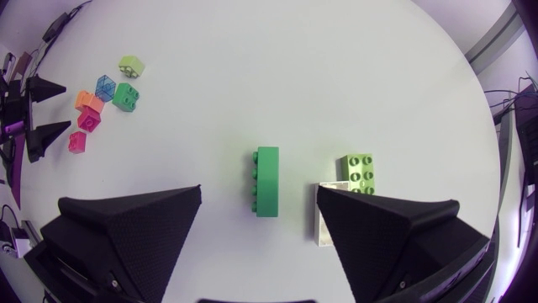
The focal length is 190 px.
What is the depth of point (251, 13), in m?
0.263
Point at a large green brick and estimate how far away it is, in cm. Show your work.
Location: (266, 156)
Endpoints: (264, 216), (266, 147)
Size in pixels = sqrt((266 - 264)**2 + (216 - 147)**2) = 69 px
True size ~ 6.1 cm
Depth = focal length * true size / size in pixels = 190 * 6.1 / 69 = 16.8 cm
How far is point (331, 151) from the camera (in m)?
0.200
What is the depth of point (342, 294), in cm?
15.6
